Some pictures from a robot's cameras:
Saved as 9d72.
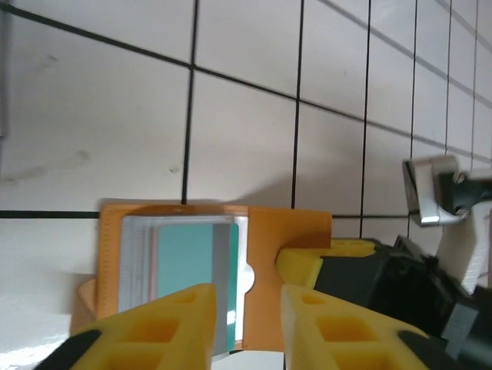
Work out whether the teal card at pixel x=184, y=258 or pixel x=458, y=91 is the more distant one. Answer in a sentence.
Of the teal card at pixel x=184, y=258 and pixel x=458, y=91, the more distant from the viewpoint is pixel x=458, y=91.
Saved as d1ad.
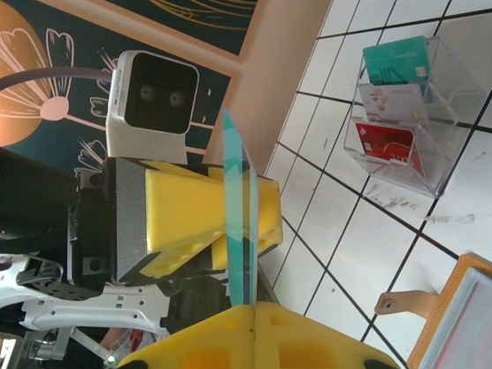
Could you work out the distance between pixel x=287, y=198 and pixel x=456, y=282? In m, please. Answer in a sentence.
The direct distance between pixel x=287, y=198 and pixel x=456, y=282 works out to 0.333 m.
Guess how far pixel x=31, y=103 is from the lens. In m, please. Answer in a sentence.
Along the camera's viewing axis, pixel x=31, y=103 is 0.631 m out.
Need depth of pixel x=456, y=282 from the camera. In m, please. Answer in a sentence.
Pixel x=456, y=282 sits 0.257 m from the camera.
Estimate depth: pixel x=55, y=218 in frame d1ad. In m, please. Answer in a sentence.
From where the picture was taken, pixel x=55, y=218 in frame d1ad is about 0.224 m away.
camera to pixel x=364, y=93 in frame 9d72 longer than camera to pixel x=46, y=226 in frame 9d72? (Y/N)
Y.
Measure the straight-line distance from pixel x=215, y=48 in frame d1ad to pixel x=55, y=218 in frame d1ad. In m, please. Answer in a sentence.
The estimated distance from pixel x=55, y=218 in frame d1ad to pixel x=215, y=48 in frame d1ad is 0.542 m.
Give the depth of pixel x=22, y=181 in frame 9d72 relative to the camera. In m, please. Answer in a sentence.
The depth of pixel x=22, y=181 in frame 9d72 is 0.150 m.
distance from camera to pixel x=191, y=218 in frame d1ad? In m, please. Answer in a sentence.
The distance from the camera to pixel x=191, y=218 in frame d1ad comes out to 0.134 m.
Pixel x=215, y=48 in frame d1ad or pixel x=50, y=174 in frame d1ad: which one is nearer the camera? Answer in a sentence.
Comparing pixel x=215, y=48 in frame d1ad with pixel x=50, y=174 in frame d1ad, the nearer to the camera is pixel x=50, y=174 in frame d1ad.
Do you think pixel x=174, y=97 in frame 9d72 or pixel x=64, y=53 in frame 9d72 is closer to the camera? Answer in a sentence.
Comparing how far pixel x=174, y=97 in frame 9d72 and pixel x=64, y=53 in frame 9d72 are from the camera, the nearer is pixel x=64, y=53 in frame 9d72.
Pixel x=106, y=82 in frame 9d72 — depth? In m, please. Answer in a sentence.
The range from the camera to pixel x=106, y=82 in frame 9d72 is 0.173 m.
